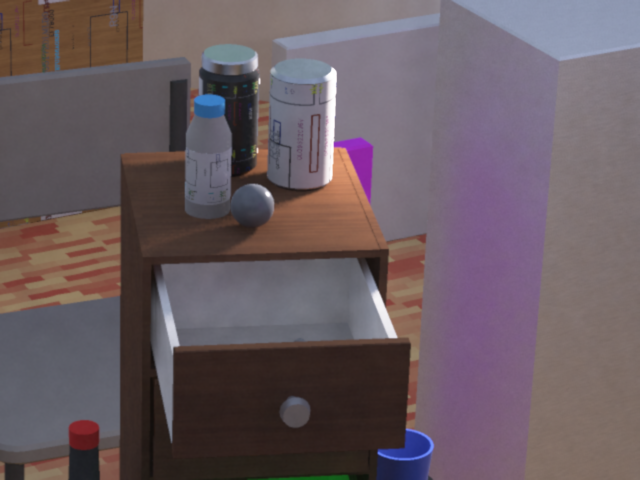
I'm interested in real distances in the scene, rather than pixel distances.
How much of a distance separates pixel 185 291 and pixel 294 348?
274 mm

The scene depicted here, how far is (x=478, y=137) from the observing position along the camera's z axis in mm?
3722

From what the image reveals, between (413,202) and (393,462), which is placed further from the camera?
(413,202)

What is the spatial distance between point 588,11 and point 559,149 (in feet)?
0.837

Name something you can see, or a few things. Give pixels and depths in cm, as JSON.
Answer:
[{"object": "bottle", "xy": [208, 160], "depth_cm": 236.3}, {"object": "ball", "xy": [252, 205], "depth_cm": 234.7}]

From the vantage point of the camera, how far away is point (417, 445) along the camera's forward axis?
9.169 feet

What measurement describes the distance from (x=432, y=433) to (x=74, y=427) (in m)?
1.687

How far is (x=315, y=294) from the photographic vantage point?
7.997ft

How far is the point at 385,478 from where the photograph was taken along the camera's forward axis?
2.752m

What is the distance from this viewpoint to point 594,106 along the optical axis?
3.561 metres

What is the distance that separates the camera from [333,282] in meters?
2.435

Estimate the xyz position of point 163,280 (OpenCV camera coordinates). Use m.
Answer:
(-0.150, 0.039, 2.329)

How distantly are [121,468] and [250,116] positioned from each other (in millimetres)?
450

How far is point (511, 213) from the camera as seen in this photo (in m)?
3.679

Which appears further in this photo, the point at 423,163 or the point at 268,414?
the point at 423,163

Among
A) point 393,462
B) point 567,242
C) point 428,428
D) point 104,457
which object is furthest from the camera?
point 104,457

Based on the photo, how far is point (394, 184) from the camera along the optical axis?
510.7cm

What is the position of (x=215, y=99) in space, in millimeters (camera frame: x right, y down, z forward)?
(-102, -137, 2363)
